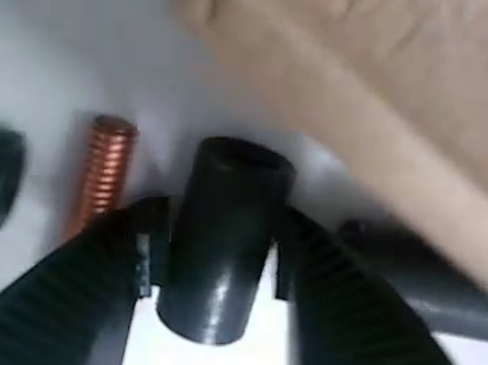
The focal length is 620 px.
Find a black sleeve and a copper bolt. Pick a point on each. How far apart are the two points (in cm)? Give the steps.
Black sleeve: pixel (230, 186), depth ≈ 10.3 cm
Copper bolt: pixel (96, 170), depth ≈ 10.6 cm
Gap in the image plane ≈ 2.3 cm
Depth gap = 10.6 - 10.3 = 0.3 cm
Total distance = √(gap in the image plane² + depth gap²) = √(2.3² + 0.3²) = 2.3 cm
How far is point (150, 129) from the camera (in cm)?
10.5
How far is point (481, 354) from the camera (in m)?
0.12
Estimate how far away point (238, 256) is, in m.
0.11
